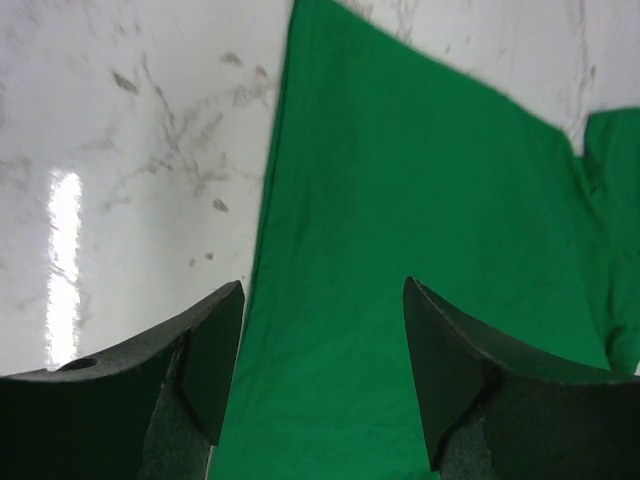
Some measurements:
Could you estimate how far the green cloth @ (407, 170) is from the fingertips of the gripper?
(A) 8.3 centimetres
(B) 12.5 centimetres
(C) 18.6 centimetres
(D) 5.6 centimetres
C
